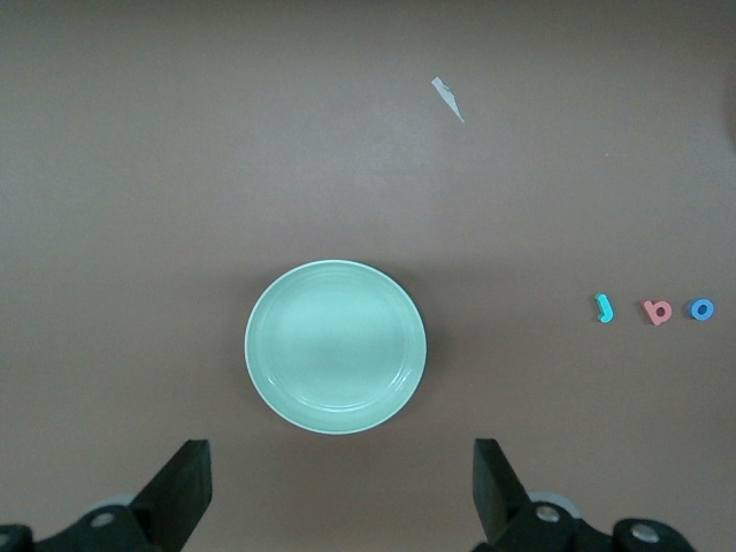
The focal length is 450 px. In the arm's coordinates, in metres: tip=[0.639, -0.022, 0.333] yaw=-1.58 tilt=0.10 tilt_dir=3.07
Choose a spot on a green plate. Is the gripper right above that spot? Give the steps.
Green plate: pixel (336, 339)
Spot straight below the gripper: (363, 281)
Error right in the picture ≈ -0.032 m
Error up in the picture ≈ -0.067 m
Picture right, in the arm's axes = (cos(yaw), sin(yaw)) = (cos(-1.58), sin(-1.58)) = (-0.009, -1.000)
Picture up, in the arm's axes = (-sin(yaw), cos(yaw)) = (1.000, -0.009)
Move = error right * picture right + error up * picture up = -0.032 * (-0.009, -1.000) + (-0.067) * (1.000, -0.009) = (-0.067, 0.033) m
New position = tip + move = (0.639, -0.022) + (-0.067, 0.033) = (0.572, 0.011) m
Length of the move = sqrt((-0.067)^2 + 0.033^2) = 0.075 m
Lined up (within 0.02 m)? 0.075 >= 0.02, so no
